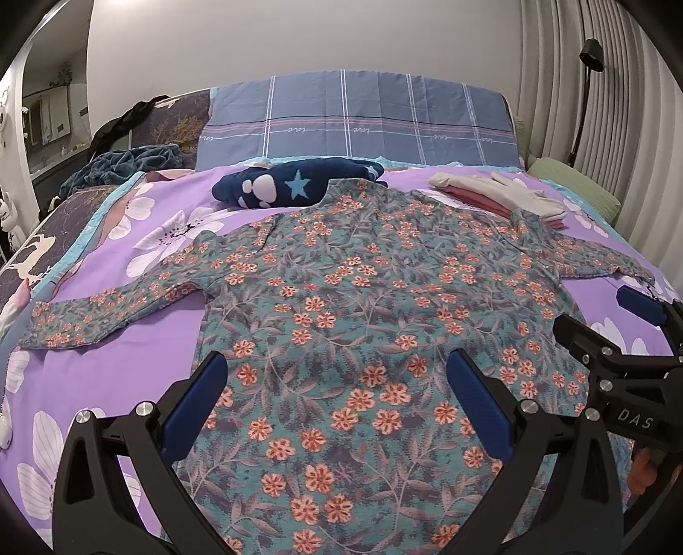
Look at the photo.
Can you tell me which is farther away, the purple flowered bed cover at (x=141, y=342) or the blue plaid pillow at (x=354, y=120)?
blue plaid pillow
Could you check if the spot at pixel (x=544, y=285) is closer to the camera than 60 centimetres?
Yes
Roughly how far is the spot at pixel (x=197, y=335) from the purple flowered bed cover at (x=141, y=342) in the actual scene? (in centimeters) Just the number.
7.5
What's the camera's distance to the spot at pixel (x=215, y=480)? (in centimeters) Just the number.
12.1
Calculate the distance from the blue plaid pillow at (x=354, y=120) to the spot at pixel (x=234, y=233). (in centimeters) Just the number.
80.5
